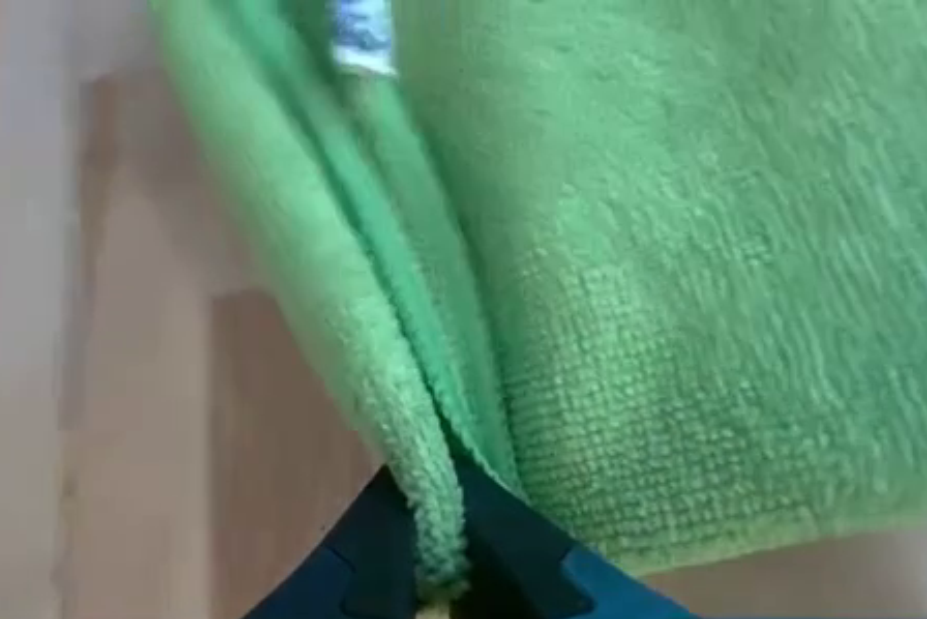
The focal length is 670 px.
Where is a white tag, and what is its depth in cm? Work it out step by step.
Pixel: (365, 34)
Opposite edges: (335, 38), (391, 36)
Size in pixels = √((391 − 335)² + (38 − 36)²) = 56 px
Physical size ≈ 1.1 cm
Depth = focal length × physical size / size in pixels = 670 × 1.1 / 56 = 13.2 cm
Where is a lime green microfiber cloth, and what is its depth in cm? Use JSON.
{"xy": [636, 237], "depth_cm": 10.5}
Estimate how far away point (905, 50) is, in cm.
9.2
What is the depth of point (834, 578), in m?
0.095
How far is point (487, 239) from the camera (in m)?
0.115
